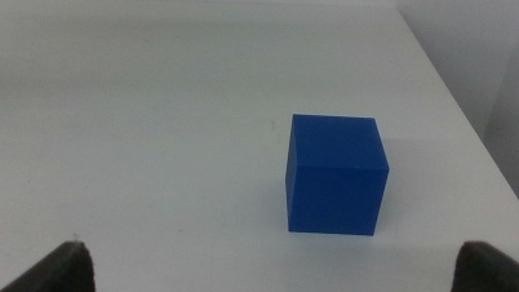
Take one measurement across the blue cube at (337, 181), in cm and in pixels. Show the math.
Physical size ~ 6.7 cm
Edges: (334, 233), (341, 117)
Size in the image = sqrt((341 - 334)**2 + (233 - 117)**2) = 116 px
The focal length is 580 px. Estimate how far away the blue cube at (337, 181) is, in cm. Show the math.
Distance from the camera = focal length * physical size / size in the image = 580 * 6.7 / 116 = 33.5 cm
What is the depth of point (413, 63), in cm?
52.2
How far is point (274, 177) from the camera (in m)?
0.375
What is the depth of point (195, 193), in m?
0.358
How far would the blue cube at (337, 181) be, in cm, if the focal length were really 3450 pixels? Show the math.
Distance from the camera = focal length * physical size / size in the image = 3450 * 6.7 / 116 = 199.3 cm
